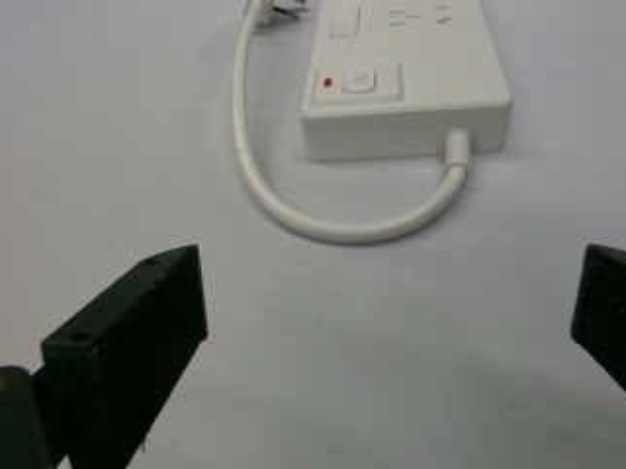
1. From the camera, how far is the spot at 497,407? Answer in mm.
roughly 116 millimetres
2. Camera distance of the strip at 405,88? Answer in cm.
roughly 17.4 centimetres
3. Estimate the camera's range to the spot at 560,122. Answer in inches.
roughly 7.2 inches
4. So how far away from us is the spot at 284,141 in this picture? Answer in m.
roughly 0.204 metres
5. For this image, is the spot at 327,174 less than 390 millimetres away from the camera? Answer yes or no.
yes
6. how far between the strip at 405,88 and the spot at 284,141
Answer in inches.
roughly 2.4 inches
